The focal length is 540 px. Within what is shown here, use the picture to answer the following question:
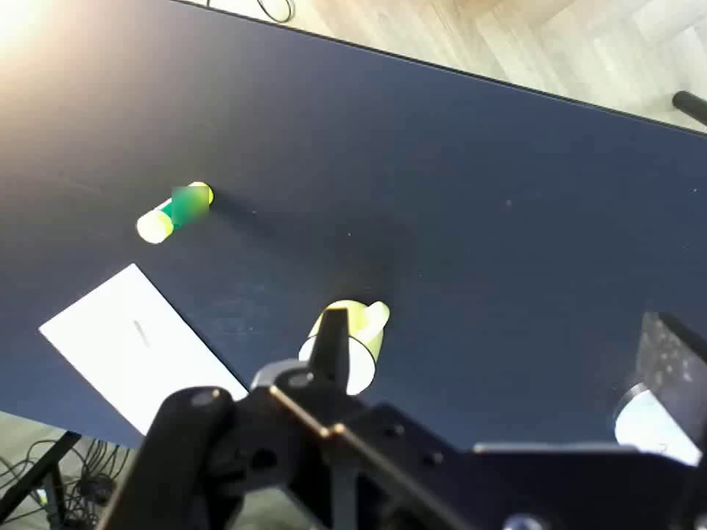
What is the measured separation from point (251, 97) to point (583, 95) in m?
1.125

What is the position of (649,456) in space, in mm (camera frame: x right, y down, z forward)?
(53, 34, 92)

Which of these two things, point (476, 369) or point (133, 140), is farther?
point (476, 369)

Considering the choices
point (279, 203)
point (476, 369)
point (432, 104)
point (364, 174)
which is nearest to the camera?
point (432, 104)

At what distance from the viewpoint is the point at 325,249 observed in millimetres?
680

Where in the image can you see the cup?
[356,319]

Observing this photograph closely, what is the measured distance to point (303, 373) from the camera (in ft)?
0.387

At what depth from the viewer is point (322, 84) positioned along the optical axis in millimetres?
590

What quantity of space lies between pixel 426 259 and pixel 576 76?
103.4 centimetres

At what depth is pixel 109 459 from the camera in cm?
223.6

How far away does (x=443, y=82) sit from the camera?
563 mm

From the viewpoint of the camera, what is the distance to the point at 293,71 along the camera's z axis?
23.24 inches

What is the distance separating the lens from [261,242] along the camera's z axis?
2.281 feet

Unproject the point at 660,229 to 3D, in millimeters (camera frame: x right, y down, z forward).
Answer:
(342, -40, 578)

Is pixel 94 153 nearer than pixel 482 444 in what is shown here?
Yes

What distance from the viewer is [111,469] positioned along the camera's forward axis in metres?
2.228

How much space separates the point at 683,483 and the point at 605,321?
614 mm

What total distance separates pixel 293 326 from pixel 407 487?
2.205ft
